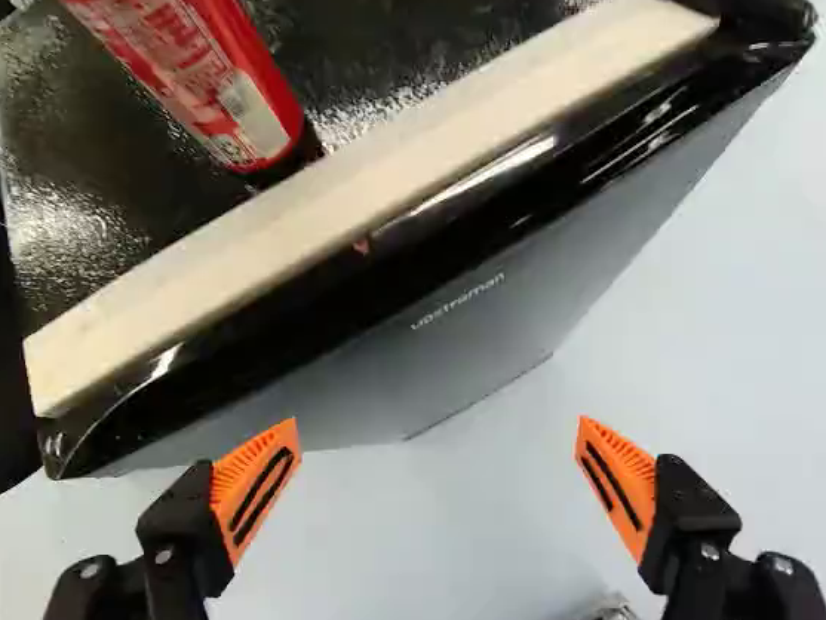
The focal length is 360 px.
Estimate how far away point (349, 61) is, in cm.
21.4
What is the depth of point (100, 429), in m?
0.181
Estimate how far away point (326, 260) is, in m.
0.185
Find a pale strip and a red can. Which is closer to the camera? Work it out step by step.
Pale strip: pixel (217, 269), depth ≈ 18.9 cm
Red can: pixel (183, 34), depth ≈ 13.7 cm
Compare the depths: 13.7 < 18.9
Answer: red can
